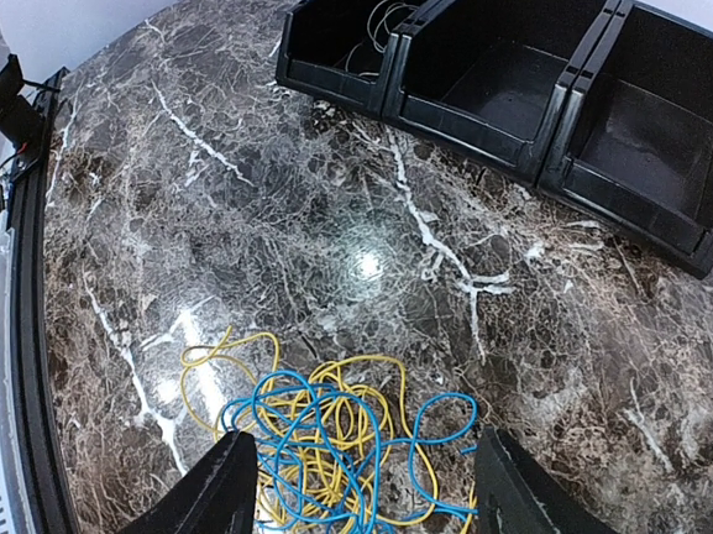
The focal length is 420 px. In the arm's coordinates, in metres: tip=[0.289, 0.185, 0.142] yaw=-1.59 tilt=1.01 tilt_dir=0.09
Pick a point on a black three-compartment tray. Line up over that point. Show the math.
Black three-compartment tray: pixel (613, 106)
Going straight down, the gripper lands at: (412, 463)
Offset right in the image ≈ 0.184 m
Offset up in the image ≈ 0.240 m
Image right, in the arm's axes = (cos(yaw), sin(yaw)) = (cos(-1.59), sin(-1.59)) = (-0.019, -1.000)
Image up, in the arm's axes = (-sin(yaw), cos(yaw)) = (1.000, -0.019)
Move = offset right × image right + offset up × image up = 0.184 × (-0.019, -1.000) + 0.240 × (1.000, -0.019) = (0.237, -0.189) m
Goal = tip + move = (0.289, 0.185) + (0.237, -0.189) = (0.526, -0.004) m
Length of the move = √(0.237² + (-0.189)²) = 0.303 m
Lined up before moving (within 0.02 m)? 0.303 ≥ 0.02, so no
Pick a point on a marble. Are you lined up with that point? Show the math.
Marble: pixel (218, 199)
Going straight down, the gripper lands at: (412, 463)
Offset right in the image ≈ -0.148 m
Offset up in the image ≈ 0.198 m
Image right, in the arm's axes = (cos(yaw), sin(yaw)) = (cos(-1.59), sin(-1.59)) = (-0.019, -1.000)
Image up, in the arm's axes = (-sin(yaw), cos(yaw)) = (1.000, -0.019)
Move = offset right × image right + offset up × image up = -0.148 × (-0.019, -1.000) + 0.198 × (1.000, -0.019) = (0.201, 0.144) m
Goal = tip + move = (0.289, 0.185) + (0.201, 0.144) = (0.490, 0.329) m
Length of the move = √(0.201² + 0.144²) = 0.247 m
Lined up (within 0.02 m)? 0.247 ≥ 0.02, so no
